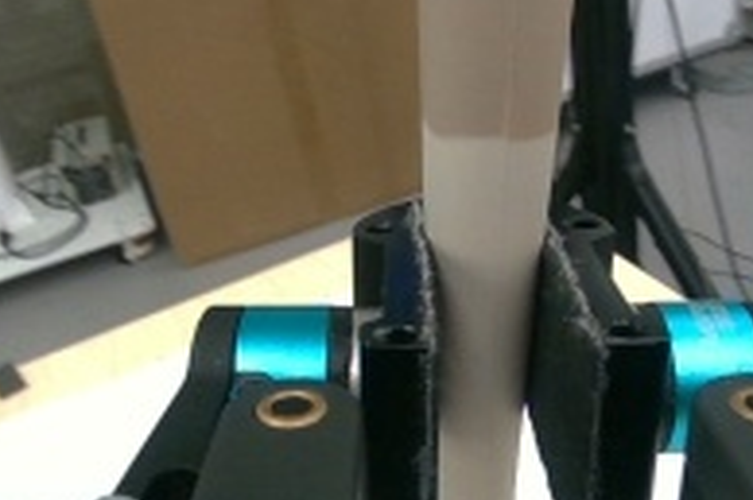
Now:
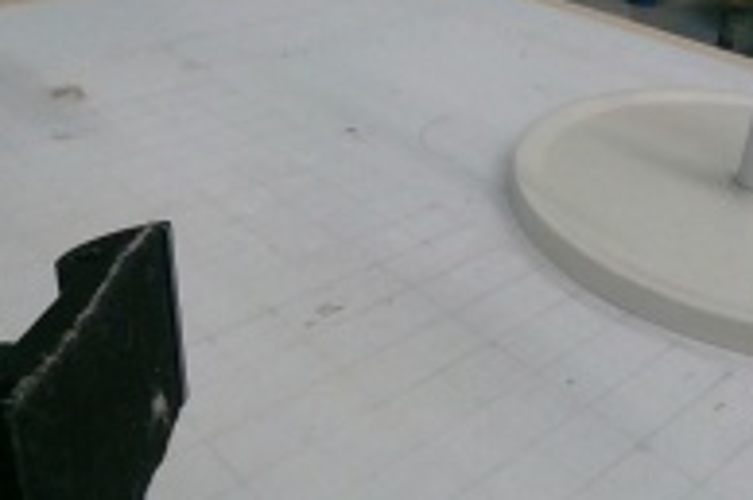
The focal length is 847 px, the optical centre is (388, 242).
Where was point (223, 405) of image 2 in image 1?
out of view
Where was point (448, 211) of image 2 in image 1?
out of view
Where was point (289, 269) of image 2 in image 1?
out of view
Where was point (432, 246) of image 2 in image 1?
out of view
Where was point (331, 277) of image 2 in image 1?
out of view
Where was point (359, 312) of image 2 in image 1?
out of view
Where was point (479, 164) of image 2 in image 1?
out of view
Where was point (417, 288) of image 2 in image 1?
out of view
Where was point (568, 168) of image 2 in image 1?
out of view
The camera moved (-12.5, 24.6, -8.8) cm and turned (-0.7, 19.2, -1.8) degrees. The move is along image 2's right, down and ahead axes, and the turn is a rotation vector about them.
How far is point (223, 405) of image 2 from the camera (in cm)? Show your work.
Match in image 1: out of view, so can't triangulate
Depth ≈ 24.7 cm
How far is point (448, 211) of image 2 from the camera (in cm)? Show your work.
Match in image 1: out of view, so can't triangulate
Depth ≈ 34.7 cm
